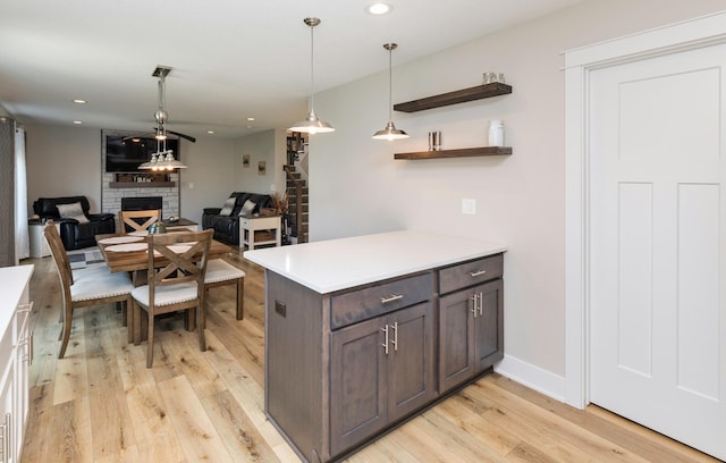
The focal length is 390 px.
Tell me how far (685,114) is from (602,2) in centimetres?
75

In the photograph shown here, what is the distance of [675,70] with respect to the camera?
6.35 ft

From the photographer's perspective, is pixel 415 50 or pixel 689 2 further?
pixel 415 50

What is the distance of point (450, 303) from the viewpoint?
225cm

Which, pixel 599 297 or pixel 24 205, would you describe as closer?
pixel 599 297

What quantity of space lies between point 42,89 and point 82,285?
2731 mm

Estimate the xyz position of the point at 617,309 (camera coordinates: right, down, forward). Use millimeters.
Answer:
(1439, 439, 2219)

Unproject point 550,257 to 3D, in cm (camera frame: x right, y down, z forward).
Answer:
(116, 16, 242)

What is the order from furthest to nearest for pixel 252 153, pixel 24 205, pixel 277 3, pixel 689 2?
pixel 252 153 > pixel 24 205 > pixel 277 3 > pixel 689 2

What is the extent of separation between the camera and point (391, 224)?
354cm

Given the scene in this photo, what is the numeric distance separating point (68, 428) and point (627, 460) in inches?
112

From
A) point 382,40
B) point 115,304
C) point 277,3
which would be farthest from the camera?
point 115,304

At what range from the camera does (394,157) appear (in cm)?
329

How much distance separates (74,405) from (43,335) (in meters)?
1.48

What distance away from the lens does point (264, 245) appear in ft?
24.8

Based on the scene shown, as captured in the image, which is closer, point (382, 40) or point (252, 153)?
point (382, 40)

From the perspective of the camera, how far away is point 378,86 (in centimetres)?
357

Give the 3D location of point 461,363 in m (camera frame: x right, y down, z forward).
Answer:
(0.59, 0.79, 2.35)

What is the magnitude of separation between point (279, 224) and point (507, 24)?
573cm

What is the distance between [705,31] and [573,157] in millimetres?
758

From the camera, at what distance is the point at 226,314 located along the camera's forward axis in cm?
392

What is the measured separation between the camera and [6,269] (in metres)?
2.08

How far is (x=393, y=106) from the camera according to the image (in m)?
3.32
